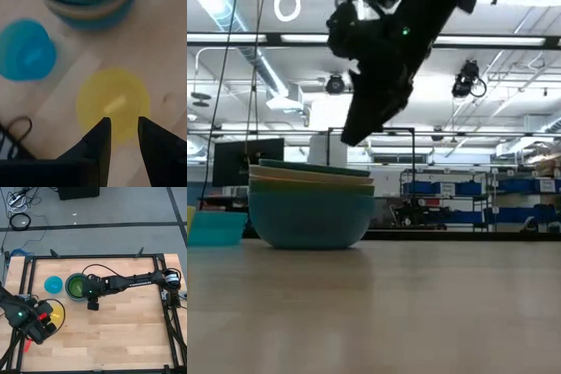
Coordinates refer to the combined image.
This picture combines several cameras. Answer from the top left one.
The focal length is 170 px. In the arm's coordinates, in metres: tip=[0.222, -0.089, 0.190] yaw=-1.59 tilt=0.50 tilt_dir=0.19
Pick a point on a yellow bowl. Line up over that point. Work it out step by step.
Yellow bowl: pixel (113, 104)
Where the gripper would land: (128, 121)
Offset right in the image ≈ -0.028 m
Offset up in the image ≈ 0.031 m
Image right, in the arm's axes = (cos(yaw), sin(yaw)) = (cos(-1.59), sin(-1.59)) = (-0.019, -1.000)
Image up, in the arm's axes = (-sin(yaw), cos(yaw)) = (1.000, -0.019)
Move = offset right × image right + offset up × image up = -0.028 × (-0.019, -1.000) + 0.031 × (1.000, -0.019) = (0.032, 0.027) m
Target = tip + move = (0.222, -0.089) + (0.032, 0.027) = (0.254, -0.062) m
Distance to move = √(0.032² + 0.027²) = 0.042 m
Already lined up (within 0.02 m)? 0.042 ≥ 0.02, so no
